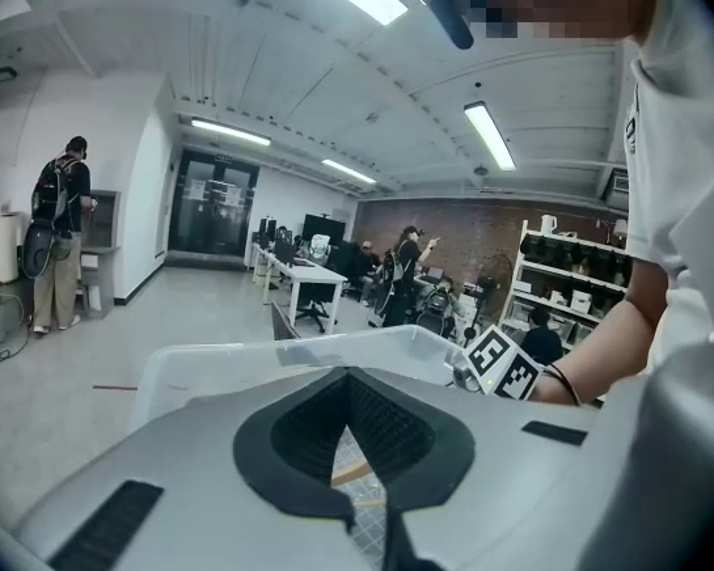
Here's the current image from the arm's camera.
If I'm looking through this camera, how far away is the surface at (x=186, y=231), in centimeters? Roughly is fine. 342 cm.
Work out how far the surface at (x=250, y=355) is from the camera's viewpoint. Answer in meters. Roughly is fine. 0.32 m.
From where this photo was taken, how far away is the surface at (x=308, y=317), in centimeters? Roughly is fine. 269 cm.
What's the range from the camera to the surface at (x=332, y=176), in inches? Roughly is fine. 167 in.
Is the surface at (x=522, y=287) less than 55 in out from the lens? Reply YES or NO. NO.
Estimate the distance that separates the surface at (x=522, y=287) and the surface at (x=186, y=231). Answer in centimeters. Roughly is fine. 639 cm.
